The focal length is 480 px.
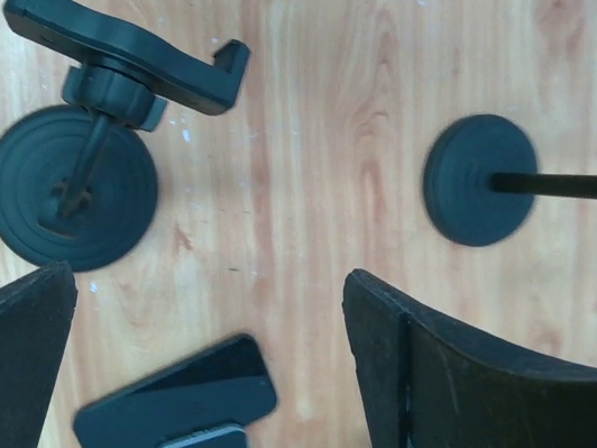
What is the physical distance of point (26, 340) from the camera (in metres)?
0.106

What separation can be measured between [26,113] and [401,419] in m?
0.295

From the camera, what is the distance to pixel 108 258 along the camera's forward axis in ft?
1.029

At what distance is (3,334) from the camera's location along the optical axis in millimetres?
94

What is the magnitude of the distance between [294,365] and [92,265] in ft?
0.595

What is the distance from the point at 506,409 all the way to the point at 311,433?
0.377 meters

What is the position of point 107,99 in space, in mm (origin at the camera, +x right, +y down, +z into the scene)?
(-59, -38, 140)

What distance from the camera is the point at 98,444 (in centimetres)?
33.1

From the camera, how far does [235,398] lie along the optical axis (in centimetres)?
36.8

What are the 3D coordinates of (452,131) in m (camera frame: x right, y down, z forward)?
(0.124, -0.075, 0.414)

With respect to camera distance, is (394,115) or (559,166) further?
(559,166)

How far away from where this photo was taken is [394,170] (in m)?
0.410

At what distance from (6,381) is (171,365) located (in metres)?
0.268

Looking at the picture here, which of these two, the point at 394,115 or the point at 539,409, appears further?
the point at 394,115

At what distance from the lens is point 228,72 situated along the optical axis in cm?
15.7

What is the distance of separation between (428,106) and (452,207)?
86 mm

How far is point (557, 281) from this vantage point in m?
0.498

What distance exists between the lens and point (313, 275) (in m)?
0.392

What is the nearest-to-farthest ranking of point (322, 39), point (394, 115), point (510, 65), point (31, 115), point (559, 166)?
point (31, 115)
point (322, 39)
point (394, 115)
point (510, 65)
point (559, 166)

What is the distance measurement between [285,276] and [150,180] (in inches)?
5.17

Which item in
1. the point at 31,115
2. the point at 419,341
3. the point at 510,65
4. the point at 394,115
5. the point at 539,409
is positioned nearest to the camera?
the point at 539,409

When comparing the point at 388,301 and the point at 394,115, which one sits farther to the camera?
the point at 394,115

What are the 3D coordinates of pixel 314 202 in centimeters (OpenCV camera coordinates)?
(1.1, -1.7, 38.4)
